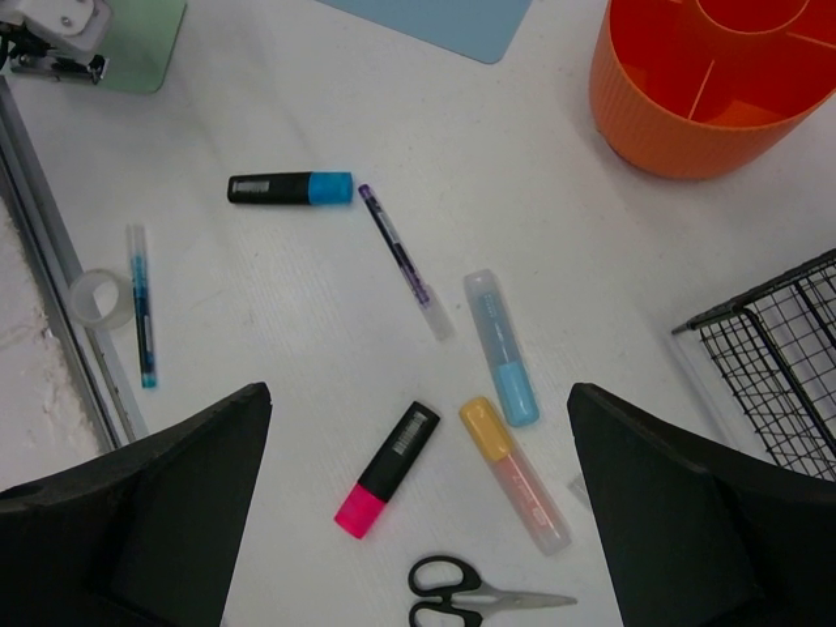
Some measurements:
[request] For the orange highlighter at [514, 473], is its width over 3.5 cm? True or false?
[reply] false
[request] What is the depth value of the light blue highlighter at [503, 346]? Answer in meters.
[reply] 0.378
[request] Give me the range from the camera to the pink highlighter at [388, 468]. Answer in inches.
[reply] 14.5
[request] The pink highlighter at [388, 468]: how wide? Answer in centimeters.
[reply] 2.6
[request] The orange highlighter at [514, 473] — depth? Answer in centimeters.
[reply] 35.9
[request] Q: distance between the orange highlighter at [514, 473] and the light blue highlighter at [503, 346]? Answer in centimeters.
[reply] 9.0
